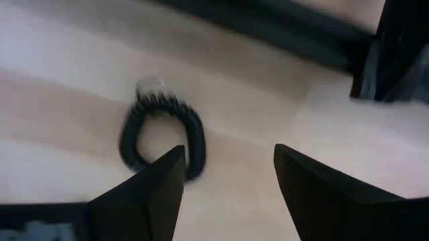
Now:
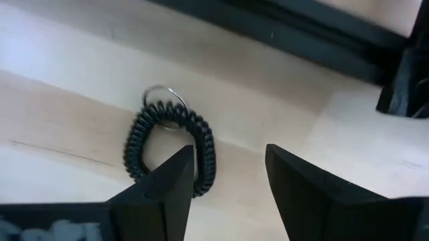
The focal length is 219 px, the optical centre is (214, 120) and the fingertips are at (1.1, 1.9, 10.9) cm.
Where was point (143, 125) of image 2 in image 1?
[137, 117]
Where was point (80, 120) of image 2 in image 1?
[77, 113]
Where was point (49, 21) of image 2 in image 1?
[48, 21]
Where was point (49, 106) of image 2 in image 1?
[49, 100]
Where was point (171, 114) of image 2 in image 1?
[164, 106]
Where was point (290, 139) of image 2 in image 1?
[274, 127]
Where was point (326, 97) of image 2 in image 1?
[305, 88]
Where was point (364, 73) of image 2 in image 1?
[337, 64]
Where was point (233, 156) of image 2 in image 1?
[222, 143]
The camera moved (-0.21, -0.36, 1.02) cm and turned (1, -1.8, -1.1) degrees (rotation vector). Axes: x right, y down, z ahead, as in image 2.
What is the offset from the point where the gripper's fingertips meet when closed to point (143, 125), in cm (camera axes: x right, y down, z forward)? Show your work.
Match in image 1: (137, 117)
Lens distortion: small
With the camera's turn undone = (137, 117) rotated by (-1, 1.8, 1.1) degrees = (145, 119)
Disparity in y = 119 - 125 = -6 px, too small to triangulate
Depth ≈ 11.3 cm
Right of the camera = (x - centre x) · depth / focal length = (143 - 214) · 11.3 / 219 = -3.7 cm
Down from the camera = (y - centre y) · depth / focal length = (125 - 120) · 11.3 / 219 = 0.3 cm
Offset = (right, down, depth) - fingertips = (-3.7, 0.3, 11.3) - (1.1, 1.9, 10.9) = (-4.8, -1.6, 0.4) cm
Is that point where the fingertips would close? maybe
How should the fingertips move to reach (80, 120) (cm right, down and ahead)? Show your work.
Match in image 1: (77, 113)
Lens distortion: small
With the camera's turn undone = (77, 113) rotated by (-1, 1.8, 1.1) degrees = (87, 114)
Disparity in x = 87 - 80 = 7 px, too small to triangulate
Depth ≈ 11.9 cm
Right of the camera = (x - centre x) · depth / focal length = (80 - 214) · 11.9 / 219 = -7.3 cm
Down from the camera = (y - centre y) · depth / focal length = (120 - 120) · 11.9 / 219 = 0.0 cm
Offset = (right, down, depth) - fingertips = (-7.3, 0.0, 11.9) - (1.1, 1.9, 10.9) = (-8.4, -1.9, 1.0) cm
Is that point where the fingertips would close? no
